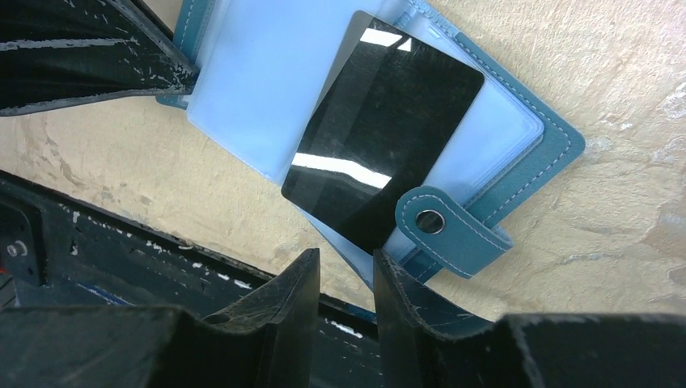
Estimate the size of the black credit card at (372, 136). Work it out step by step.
Real size ≈ 8.3 cm
Edges: (326, 225), (422, 42)
Size in pixels = √((422 − 326)² + (225 − 42)²) = 207 px
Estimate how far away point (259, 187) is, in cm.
18.7
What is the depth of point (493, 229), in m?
0.133
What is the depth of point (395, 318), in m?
0.079
